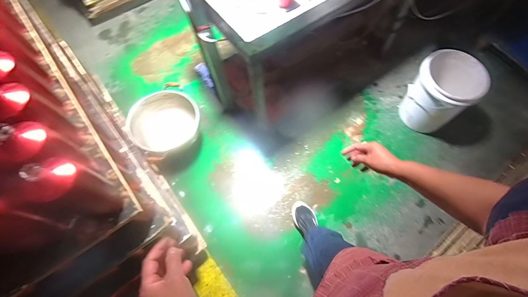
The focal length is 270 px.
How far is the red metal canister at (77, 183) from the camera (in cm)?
51.7
